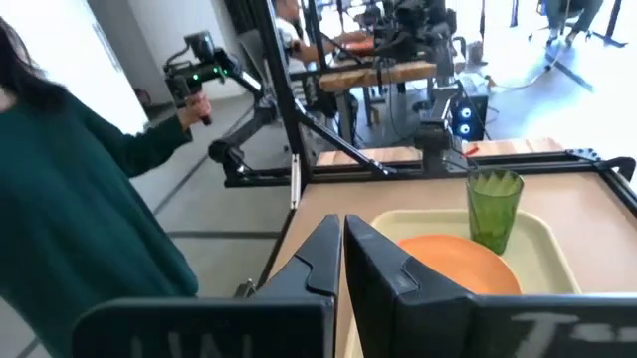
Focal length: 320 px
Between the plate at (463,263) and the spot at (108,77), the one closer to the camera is the plate at (463,263).
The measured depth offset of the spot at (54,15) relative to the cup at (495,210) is 105 inches.
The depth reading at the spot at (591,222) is 28 inches.
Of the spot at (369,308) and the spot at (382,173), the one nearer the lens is the spot at (369,308).
